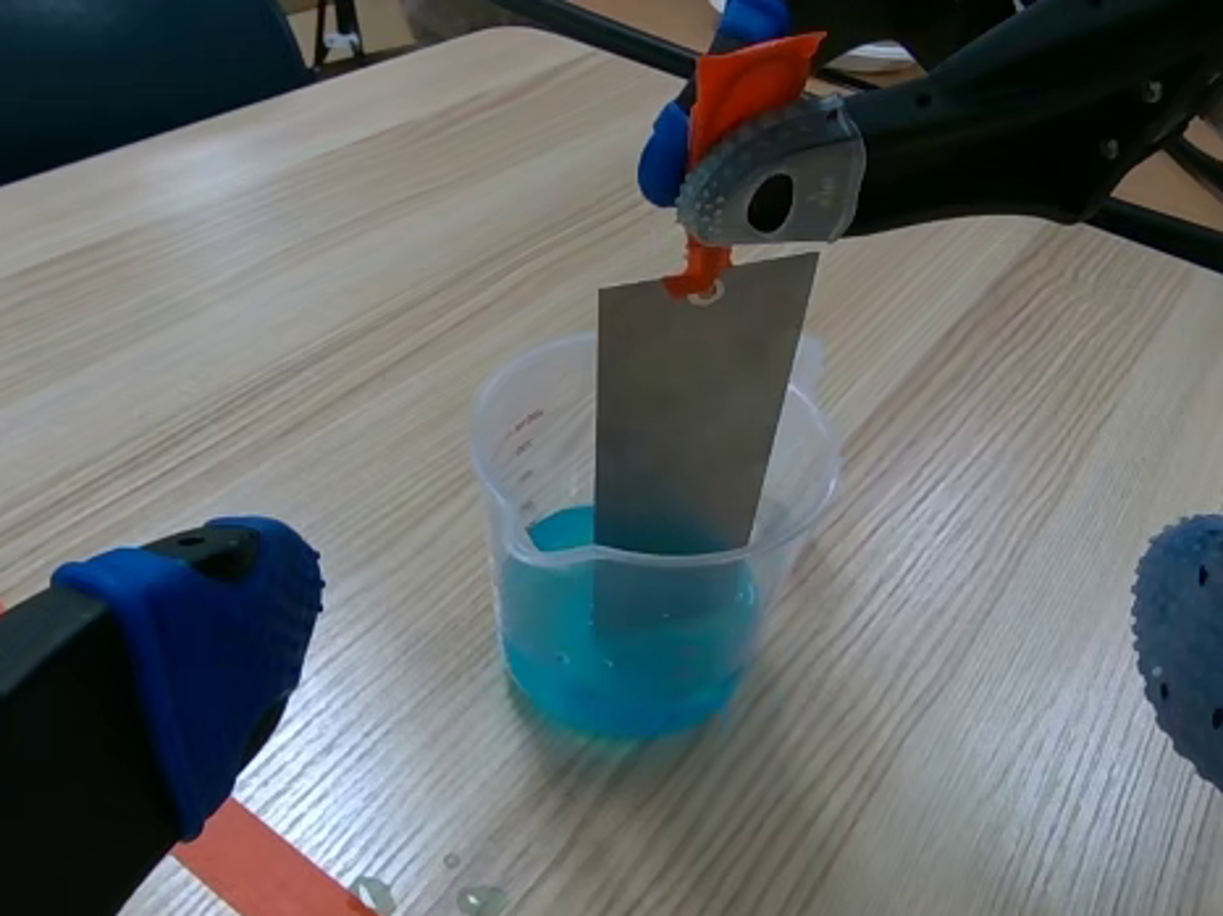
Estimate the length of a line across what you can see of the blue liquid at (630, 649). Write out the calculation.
Real span ≈ 6.9 cm
Edges: (505, 647), (752, 652)
Span in the image = √((752 − 505)² + (652 − 647)²) = 247 px
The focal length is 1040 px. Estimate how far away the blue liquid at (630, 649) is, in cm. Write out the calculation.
Distance from the camera = focal length × real span ÷ span in the image = 1040 × 6.9 ÷ 247 = 29.1 cm
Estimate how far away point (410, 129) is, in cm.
57.2
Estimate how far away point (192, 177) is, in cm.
50.6
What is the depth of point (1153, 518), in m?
0.392
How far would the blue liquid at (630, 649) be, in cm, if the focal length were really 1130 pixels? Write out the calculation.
Distance from the camera = focal length × real span ÷ span in the image = 1130 × 6.9 ÷ 247 = 31.6 cm
